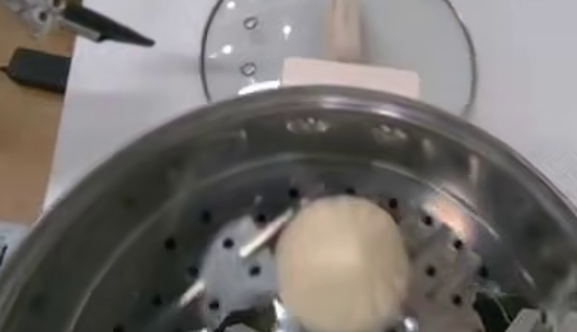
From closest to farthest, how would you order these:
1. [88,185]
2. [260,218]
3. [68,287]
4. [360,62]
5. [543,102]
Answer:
1. [88,185]
2. [68,287]
3. [260,218]
4. [360,62]
5. [543,102]

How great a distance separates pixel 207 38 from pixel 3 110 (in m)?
1.04

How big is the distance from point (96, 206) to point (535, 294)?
0.23m

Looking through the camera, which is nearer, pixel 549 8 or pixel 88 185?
pixel 88 185

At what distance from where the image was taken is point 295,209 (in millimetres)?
296

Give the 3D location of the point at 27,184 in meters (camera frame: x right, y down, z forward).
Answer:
(-0.627, 0.047, 1.256)

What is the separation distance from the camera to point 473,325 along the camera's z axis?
0.868ft

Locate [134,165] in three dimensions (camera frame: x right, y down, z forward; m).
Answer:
(-0.070, 0.000, 0.234)

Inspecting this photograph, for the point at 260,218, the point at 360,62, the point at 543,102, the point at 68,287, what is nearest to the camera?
the point at 68,287

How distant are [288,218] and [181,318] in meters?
0.08

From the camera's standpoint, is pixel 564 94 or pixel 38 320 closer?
pixel 38 320

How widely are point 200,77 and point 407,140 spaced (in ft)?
0.95

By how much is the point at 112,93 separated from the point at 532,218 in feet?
1.33

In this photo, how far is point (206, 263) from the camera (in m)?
0.28

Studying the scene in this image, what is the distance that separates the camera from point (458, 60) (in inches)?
18.83

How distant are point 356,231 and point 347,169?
6.4cm

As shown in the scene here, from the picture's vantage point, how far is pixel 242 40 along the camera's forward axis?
497mm

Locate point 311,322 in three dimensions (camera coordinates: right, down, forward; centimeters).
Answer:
(1.2, 8.0, 24.4)

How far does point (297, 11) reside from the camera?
1.653 feet

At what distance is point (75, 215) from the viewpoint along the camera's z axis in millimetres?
225

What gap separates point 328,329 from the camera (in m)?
0.24

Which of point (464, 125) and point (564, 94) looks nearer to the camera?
point (464, 125)

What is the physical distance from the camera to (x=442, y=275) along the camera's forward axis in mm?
277
